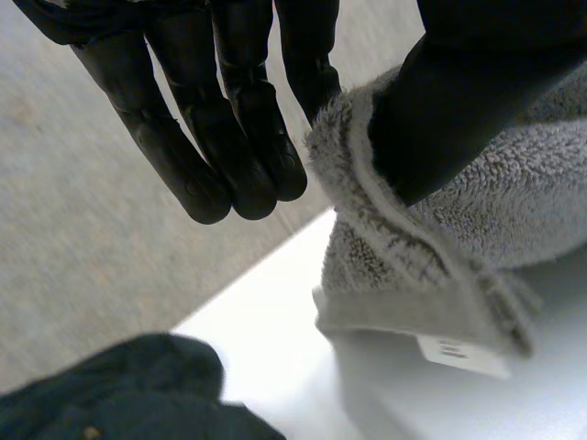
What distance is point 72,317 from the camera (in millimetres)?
560

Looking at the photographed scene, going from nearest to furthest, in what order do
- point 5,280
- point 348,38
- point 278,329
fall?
point 278,329 < point 5,280 < point 348,38

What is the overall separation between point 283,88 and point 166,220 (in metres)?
0.324

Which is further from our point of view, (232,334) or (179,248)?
(179,248)

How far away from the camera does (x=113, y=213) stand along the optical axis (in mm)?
572

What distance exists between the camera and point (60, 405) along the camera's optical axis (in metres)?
0.322

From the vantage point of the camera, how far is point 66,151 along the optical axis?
1.765ft

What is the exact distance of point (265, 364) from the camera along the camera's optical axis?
37.4cm

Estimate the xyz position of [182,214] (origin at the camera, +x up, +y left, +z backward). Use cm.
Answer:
(1.4, 19.2, -61.6)

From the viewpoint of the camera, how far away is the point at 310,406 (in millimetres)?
293

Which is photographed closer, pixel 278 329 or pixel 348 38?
pixel 278 329

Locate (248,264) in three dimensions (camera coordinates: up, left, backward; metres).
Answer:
(-0.077, 0.086, -0.668)

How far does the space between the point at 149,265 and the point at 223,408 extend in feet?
1.205

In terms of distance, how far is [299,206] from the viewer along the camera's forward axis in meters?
0.703

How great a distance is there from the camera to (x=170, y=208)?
0.607 meters

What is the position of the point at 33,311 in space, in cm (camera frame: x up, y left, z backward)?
(-13.3, 39.3, -53.8)

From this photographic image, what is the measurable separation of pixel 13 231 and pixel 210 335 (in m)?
0.326

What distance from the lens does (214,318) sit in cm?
55.6

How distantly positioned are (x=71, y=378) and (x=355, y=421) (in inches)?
11.62

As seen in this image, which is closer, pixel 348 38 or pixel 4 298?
pixel 4 298

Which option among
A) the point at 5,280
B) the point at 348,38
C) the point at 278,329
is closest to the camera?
the point at 278,329

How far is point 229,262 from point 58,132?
337mm

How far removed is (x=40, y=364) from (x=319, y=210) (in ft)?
1.741
